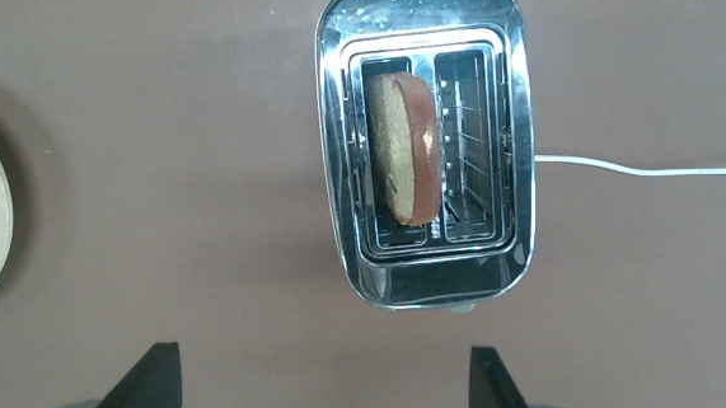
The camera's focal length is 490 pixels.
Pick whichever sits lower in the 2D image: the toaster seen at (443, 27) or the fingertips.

The fingertips.

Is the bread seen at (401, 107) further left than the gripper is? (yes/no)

No.

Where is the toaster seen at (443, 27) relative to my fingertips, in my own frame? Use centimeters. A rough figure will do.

Right: 7cm; up: 14cm; forward: 20cm.

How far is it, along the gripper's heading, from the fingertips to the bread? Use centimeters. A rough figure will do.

16cm.

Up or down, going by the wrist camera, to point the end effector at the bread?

Up.

